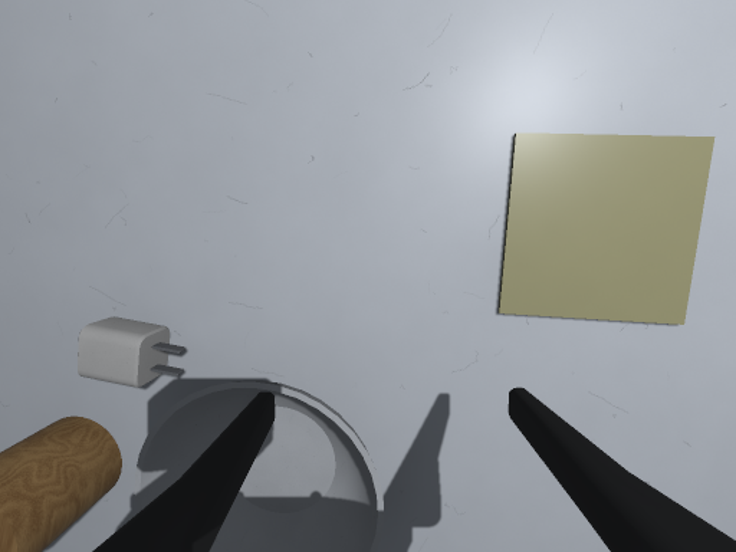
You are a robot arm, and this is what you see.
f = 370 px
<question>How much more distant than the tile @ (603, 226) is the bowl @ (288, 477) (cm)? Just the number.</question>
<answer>3.3</answer>
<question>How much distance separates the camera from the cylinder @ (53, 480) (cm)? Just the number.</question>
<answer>18.7</answer>
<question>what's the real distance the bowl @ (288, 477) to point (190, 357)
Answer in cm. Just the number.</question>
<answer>9.0</answer>
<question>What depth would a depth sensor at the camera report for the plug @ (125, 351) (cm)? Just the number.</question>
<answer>18.7</answer>
